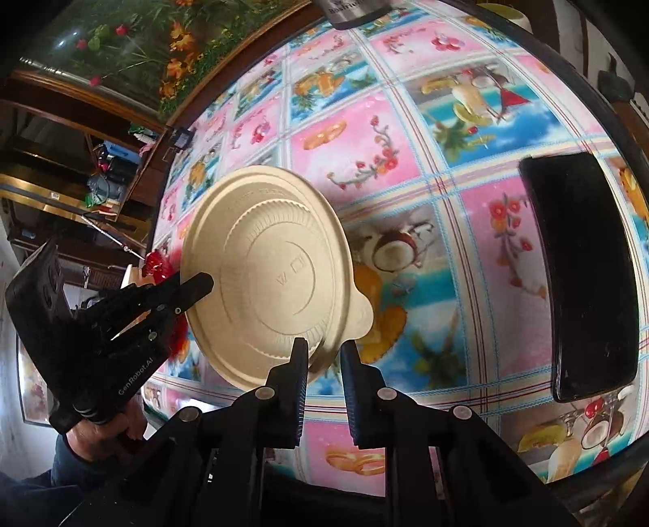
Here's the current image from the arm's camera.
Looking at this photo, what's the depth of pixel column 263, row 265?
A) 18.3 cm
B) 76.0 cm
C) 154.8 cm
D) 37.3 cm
A
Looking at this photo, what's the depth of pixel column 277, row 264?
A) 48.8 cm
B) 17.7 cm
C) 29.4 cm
B
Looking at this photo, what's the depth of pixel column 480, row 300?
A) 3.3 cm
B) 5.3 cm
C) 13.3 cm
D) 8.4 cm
C
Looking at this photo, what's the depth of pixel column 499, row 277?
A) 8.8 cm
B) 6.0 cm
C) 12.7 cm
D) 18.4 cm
C
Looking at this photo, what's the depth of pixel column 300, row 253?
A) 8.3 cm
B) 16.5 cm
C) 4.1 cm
B
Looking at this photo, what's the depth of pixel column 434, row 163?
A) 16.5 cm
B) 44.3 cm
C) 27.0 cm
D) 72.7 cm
A
